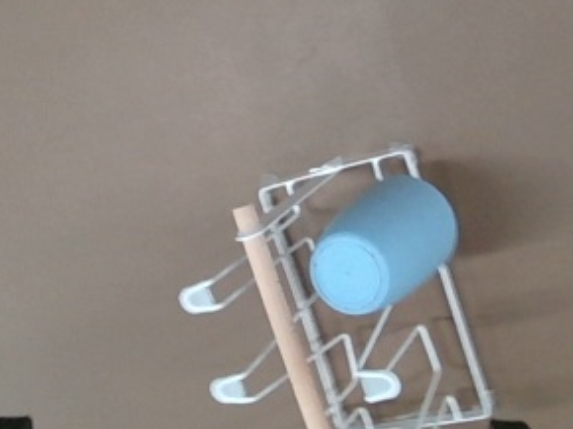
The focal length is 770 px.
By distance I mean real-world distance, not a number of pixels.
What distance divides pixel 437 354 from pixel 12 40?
1.540 ft

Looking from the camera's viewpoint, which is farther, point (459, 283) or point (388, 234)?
point (459, 283)

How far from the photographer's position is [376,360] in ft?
2.152

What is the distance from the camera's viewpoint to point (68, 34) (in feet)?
2.218

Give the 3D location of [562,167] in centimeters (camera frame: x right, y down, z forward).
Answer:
(20.1, -3.5, 55.0)

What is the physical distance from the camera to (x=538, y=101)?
0.543 m

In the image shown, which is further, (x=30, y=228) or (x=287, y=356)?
(x=30, y=228)

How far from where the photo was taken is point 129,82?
66.6cm

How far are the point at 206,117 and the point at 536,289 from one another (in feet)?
0.987

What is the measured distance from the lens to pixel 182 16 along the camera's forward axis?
0.630 metres

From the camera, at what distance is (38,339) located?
0.787 m

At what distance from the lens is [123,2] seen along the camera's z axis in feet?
2.123

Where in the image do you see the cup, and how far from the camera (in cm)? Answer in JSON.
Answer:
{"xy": [382, 250], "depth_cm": 45.4}

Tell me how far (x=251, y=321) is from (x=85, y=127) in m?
0.230

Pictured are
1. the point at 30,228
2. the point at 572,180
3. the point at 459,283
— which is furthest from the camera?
the point at 30,228

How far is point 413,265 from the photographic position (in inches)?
18.84

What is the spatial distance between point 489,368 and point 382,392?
17.3 cm

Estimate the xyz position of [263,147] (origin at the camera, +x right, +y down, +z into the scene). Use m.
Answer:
(-0.019, -0.056, 0.636)
